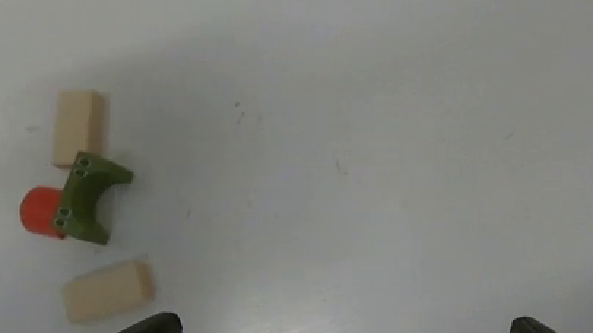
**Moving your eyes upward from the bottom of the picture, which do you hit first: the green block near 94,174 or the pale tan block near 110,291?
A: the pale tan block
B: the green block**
A

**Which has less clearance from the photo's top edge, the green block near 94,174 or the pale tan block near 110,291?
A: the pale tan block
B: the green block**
B

